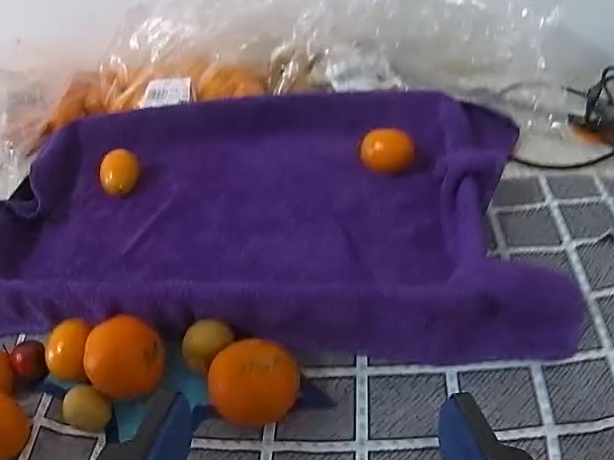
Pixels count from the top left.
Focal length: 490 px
Find the distance between the smaller orange seen at <385, 147> and the camera. Roughly is fine. Tell me briefly.
=> Around 318 mm.
Before I do anything, I need to know how wide the round orange seen at <253, 381> is. Roughly is fine. Tell me briefly.
=> 41 mm, roughly.
Find the real distance, not the image one, between the round orange seen at <253, 381> and the purple cloth seen at <257, 223>. Roughly is fine. Tell me briefly.
=> Straight line: 131 mm.
